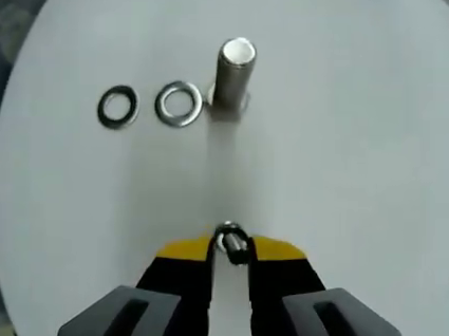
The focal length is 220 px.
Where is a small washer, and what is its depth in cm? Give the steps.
Position in the image: (171, 119)
Endpoints: (155, 104), (202, 104)
Size in the image = 202 − 155 = 47 px
True size ≈ 3.5 cm
Depth = focal length × true size ÷ size in the image = 220 × 3.5 ÷ 47 = 16.4 cm
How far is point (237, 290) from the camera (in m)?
0.132
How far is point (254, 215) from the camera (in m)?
0.146
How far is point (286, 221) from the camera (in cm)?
14.7
